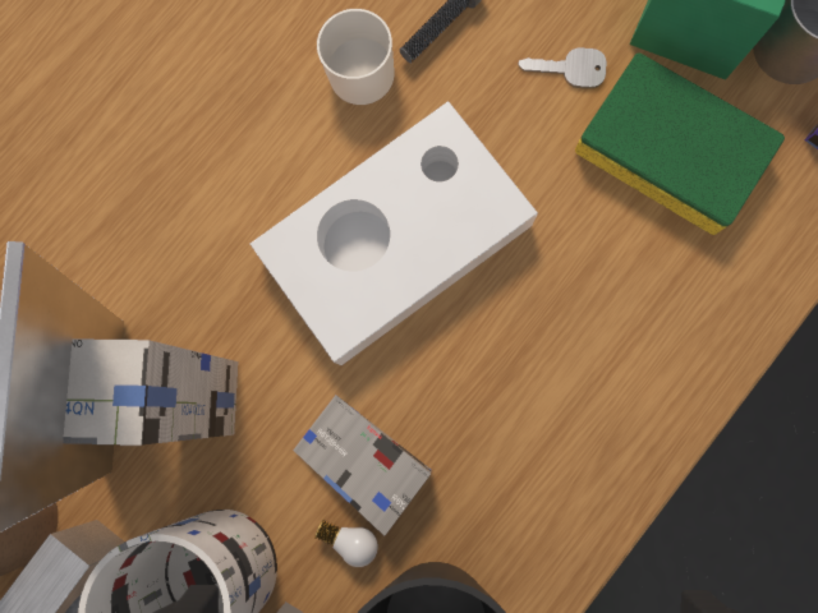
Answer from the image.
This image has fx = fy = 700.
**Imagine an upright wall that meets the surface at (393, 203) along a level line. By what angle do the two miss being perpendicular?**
0°

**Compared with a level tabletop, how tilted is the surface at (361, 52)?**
0°

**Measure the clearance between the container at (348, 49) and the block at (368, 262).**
3.7cm

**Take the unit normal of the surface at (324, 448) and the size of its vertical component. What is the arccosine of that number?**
22°

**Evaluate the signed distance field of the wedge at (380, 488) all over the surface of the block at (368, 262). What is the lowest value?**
1.8cm

